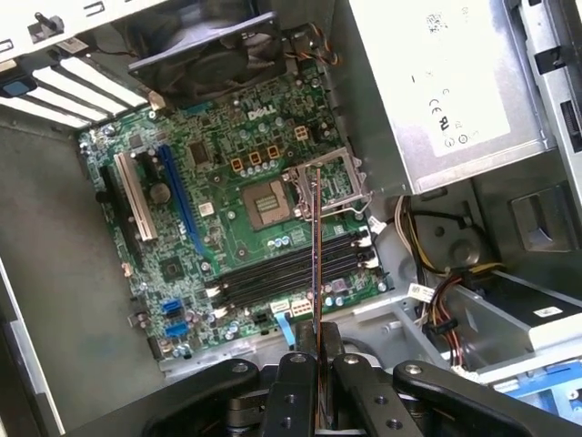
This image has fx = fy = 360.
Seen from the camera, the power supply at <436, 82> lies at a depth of 19.6 centimeters.
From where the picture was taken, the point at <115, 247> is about 35.8 centimeters away.
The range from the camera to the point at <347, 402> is 9.5 centimeters.
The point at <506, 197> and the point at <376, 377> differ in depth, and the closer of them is the point at <376, 377>.
